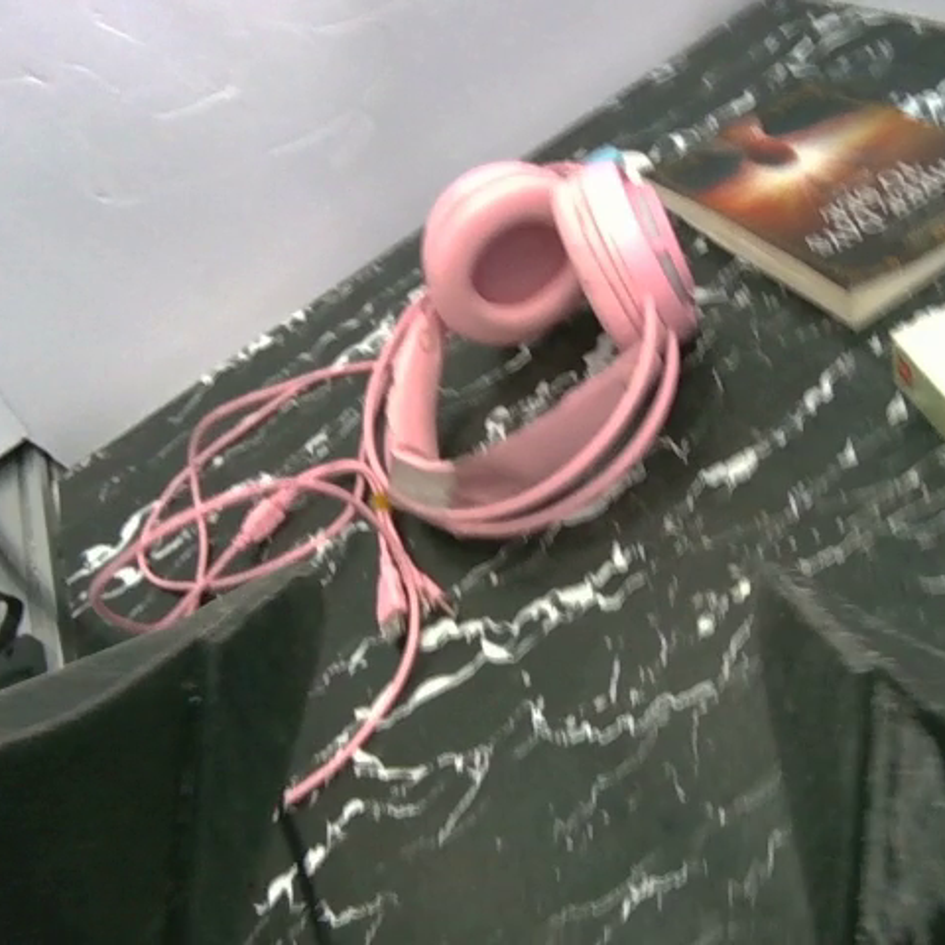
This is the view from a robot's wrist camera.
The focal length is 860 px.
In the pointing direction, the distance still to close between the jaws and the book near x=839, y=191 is 36.4 centimeters.
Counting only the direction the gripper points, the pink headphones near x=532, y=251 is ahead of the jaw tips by 33.5 centimeters.
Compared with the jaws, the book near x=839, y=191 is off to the right.
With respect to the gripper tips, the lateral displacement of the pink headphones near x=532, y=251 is 1.4 centimeters to the left.
